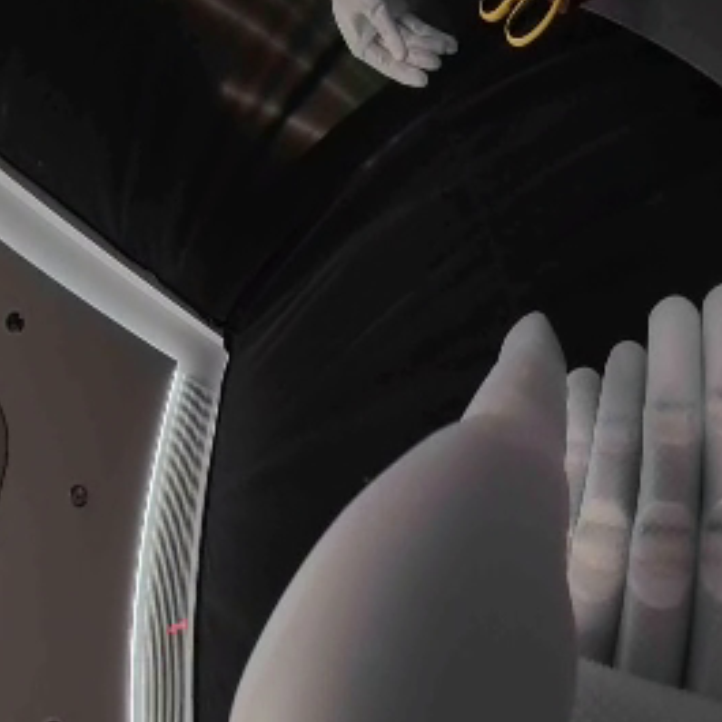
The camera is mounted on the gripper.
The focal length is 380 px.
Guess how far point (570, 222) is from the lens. The image puts point (570, 222) at a depth of 2.2 ft.
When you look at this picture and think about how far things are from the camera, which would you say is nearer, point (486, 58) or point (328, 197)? In the depth comparison of point (486, 58) and point (328, 197), the closer one is point (486, 58).
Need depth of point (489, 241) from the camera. The depth of point (489, 241) is 2.6 ft.
